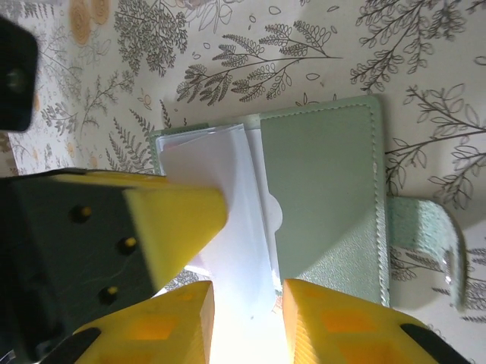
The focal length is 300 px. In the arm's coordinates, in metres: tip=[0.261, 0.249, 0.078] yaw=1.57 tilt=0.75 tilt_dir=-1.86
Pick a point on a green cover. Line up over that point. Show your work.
Green cover: pixel (326, 205)
Going straight down, the gripper lands at: (332, 235)
Gap right in the image ≈ -0.003 m
Gap up in the image ≈ 0.014 m
Image right, in the arm's axes = (cos(yaw), sin(yaw)) = (cos(1.57), sin(1.57)) = (0.001, 1.000)
Image up, in the arm's axes = (-sin(yaw), cos(yaw)) = (-1.000, 0.001)
Move = gap right × image right + gap up × image up = -0.003 × (0.001, 1.000) + 0.014 × (-1.000, 0.001) = (-0.014, -0.003) m
New position = tip + move = (0.261, 0.249) + (-0.014, -0.003) = (0.247, 0.246) m
Distance to move = √((-0.014)² + (-0.003)²) = 0.014 m
Lined up to begin with (within 0.02 m)? 0.014 < 0.02, so yes
